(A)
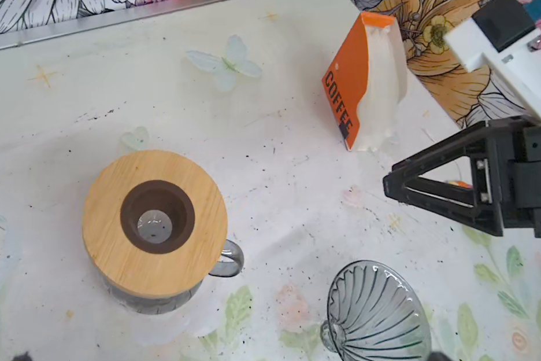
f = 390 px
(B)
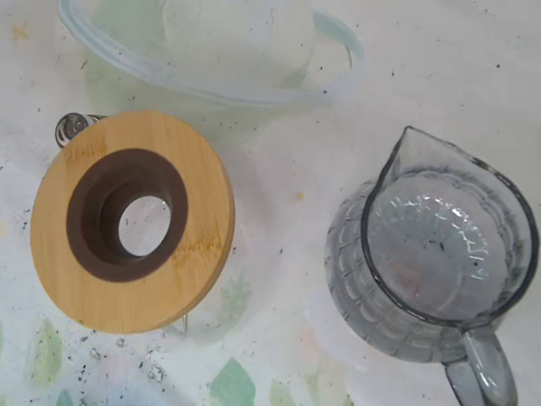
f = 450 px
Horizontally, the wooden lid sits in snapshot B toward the left.
